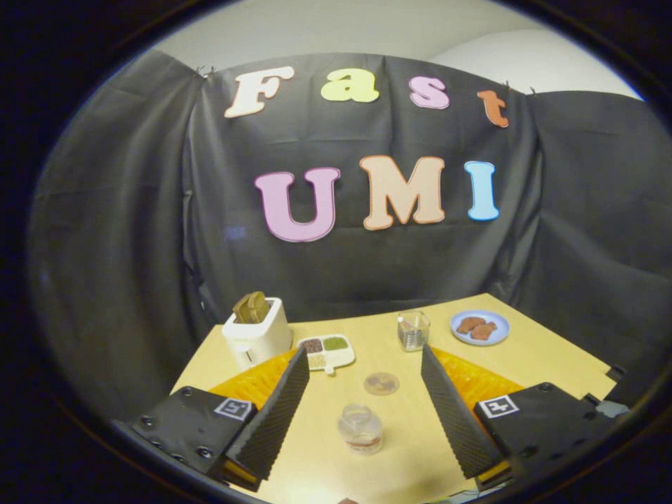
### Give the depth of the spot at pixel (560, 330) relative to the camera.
663 mm

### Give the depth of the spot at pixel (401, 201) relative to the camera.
810 mm

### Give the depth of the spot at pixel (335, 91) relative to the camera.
674 mm

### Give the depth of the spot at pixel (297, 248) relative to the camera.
839 mm

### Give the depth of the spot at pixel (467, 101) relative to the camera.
697 mm

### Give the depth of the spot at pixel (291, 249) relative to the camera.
840 mm

